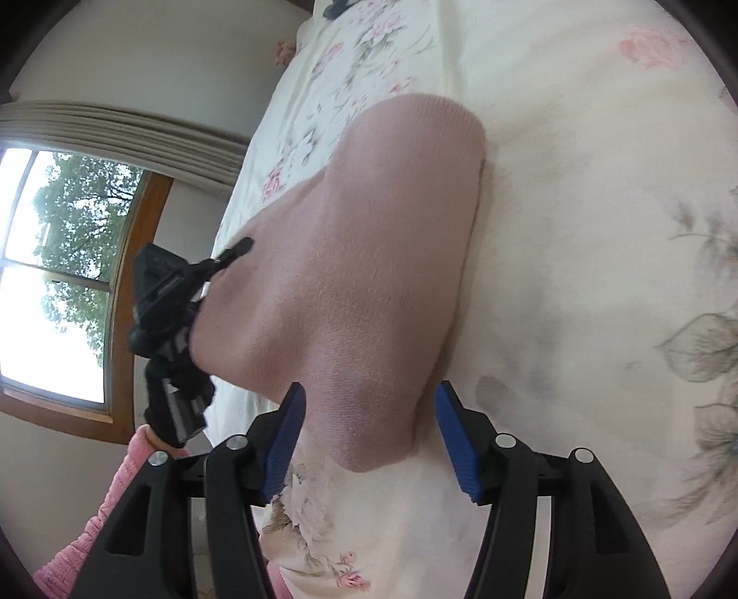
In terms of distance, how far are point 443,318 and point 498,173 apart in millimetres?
111

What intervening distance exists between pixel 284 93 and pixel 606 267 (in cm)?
98.3

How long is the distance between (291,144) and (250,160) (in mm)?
346

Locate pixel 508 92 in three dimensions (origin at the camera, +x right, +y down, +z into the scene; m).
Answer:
(0.116, -0.186, 0.161)

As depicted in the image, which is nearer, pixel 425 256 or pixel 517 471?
pixel 517 471

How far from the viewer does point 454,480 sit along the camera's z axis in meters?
0.14

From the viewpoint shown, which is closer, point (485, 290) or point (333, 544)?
point (485, 290)

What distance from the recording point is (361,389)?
6.18 inches

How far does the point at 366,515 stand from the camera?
0.608 feet

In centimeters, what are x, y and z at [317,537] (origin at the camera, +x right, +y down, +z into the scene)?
(-5.6, 23.6, 22.4)

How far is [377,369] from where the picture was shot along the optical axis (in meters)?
0.16

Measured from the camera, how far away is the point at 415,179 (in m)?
0.16

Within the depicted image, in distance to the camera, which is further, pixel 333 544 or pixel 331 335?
pixel 333 544

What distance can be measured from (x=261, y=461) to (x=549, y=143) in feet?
0.74

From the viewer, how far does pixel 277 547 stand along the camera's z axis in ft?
0.90

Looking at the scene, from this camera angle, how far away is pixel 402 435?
0.16 m

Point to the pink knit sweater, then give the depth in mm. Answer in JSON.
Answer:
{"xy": [369, 258], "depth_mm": 162}

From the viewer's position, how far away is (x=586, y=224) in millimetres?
114

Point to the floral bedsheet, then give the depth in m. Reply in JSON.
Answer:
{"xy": [600, 231], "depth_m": 0.107}
